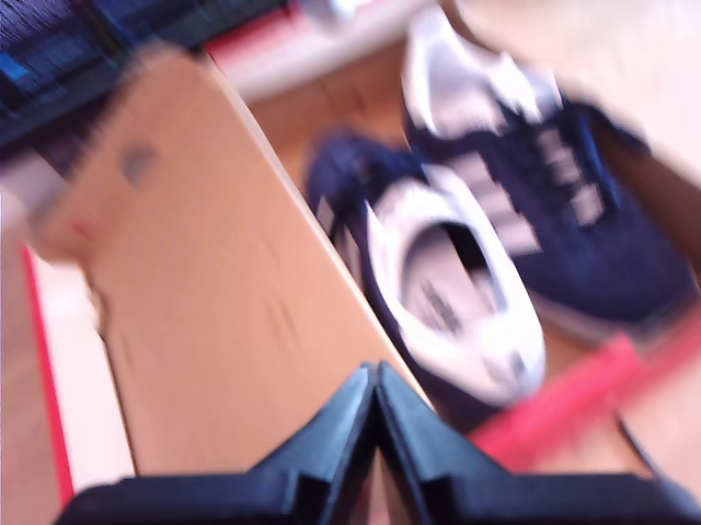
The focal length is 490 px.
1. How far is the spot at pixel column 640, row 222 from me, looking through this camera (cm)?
30.7 cm.
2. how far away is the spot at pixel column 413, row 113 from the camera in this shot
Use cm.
37.7 cm.
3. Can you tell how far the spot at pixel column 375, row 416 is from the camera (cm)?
11.4 cm.
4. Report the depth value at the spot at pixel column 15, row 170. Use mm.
500 mm.
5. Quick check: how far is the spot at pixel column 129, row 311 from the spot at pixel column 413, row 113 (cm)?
25.7 cm.
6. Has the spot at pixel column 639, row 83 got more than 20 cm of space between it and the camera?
Yes.
